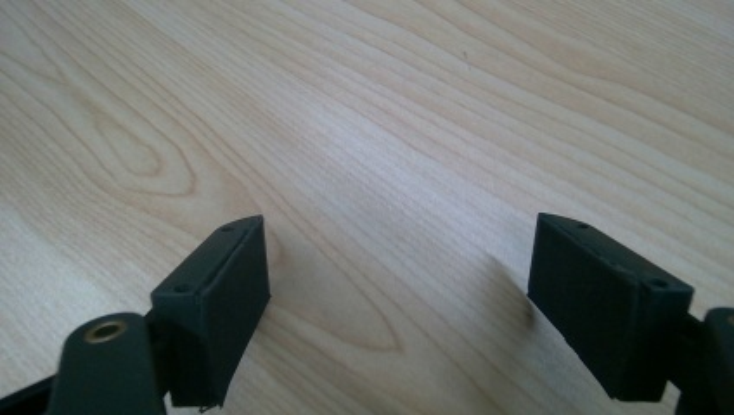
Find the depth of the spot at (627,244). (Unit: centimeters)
The camera is 11.5 cm from the spot at (627,244).
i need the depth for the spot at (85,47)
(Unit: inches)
Looks like 5.5 in.
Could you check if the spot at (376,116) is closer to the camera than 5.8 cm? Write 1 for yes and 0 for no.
0
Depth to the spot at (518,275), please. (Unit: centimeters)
About 11.0 cm.
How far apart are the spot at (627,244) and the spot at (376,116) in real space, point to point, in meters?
Estimated: 0.090 m.
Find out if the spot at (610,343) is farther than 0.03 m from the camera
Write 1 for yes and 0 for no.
1
